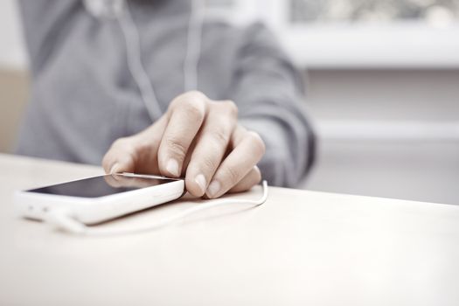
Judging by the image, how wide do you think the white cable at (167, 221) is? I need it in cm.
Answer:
0.3
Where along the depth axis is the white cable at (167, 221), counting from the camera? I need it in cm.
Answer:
38.9
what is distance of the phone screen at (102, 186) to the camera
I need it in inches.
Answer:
16.1
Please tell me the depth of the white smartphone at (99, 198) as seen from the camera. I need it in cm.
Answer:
38.3
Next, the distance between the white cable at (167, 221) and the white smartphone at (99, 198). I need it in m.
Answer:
0.039
